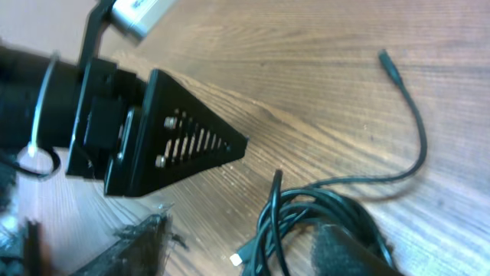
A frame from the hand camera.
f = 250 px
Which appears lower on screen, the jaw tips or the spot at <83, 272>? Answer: The spot at <83, 272> is lower in the camera image.
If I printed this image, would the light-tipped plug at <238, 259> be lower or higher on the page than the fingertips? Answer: The light-tipped plug at <238, 259> is lower in the image.
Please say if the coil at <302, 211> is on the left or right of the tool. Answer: Easy: right.
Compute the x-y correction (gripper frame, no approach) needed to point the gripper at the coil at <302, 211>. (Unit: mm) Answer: You'd move 44 mm right and 56 mm down.
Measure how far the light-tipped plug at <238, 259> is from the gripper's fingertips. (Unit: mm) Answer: 138 mm.
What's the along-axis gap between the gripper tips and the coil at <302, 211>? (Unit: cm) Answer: The coil at <302, 211> is 7.4 cm ahead.
